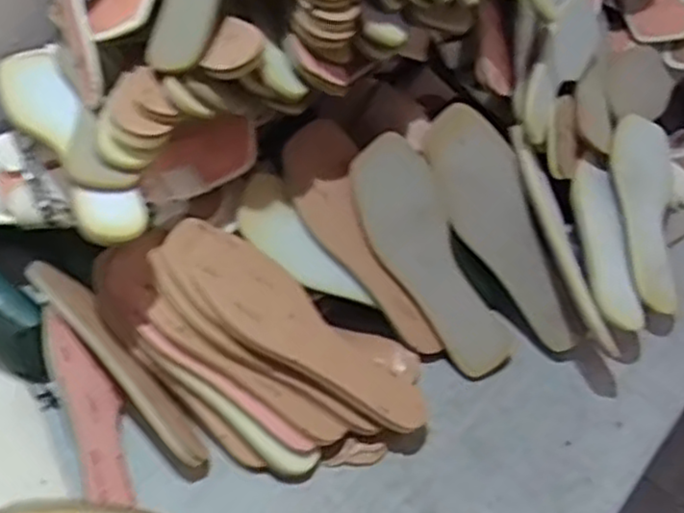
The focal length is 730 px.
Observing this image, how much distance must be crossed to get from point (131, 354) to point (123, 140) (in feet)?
0.611

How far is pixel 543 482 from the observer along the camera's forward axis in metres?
0.642

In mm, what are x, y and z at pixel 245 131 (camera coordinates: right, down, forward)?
(-85, -110, 642)

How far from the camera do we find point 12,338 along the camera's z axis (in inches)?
23.92

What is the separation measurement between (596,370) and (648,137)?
0.916 ft

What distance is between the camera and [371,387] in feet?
2.048

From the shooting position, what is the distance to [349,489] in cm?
61.5

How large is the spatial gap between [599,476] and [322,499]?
0.245m

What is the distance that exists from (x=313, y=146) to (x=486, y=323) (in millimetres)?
236

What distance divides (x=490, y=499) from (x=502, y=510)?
13 mm

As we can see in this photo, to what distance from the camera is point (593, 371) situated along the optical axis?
0.709m

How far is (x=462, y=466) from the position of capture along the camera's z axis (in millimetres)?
640

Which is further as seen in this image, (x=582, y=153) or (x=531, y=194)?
(x=582, y=153)

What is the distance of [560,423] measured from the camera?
2.217 feet

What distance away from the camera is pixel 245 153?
0.653 metres

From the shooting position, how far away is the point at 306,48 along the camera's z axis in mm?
590

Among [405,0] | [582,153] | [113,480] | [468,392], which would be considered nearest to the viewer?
[113,480]

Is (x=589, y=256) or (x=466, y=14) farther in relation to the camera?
(x=589, y=256)

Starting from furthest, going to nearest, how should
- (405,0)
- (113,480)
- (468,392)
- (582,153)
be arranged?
(582,153), (468,392), (405,0), (113,480)

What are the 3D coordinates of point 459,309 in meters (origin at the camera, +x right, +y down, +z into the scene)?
(0.111, 0.050, 0.697)

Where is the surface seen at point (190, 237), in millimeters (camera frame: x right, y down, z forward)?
(-133, -17, 633)

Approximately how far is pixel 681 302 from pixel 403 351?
306mm
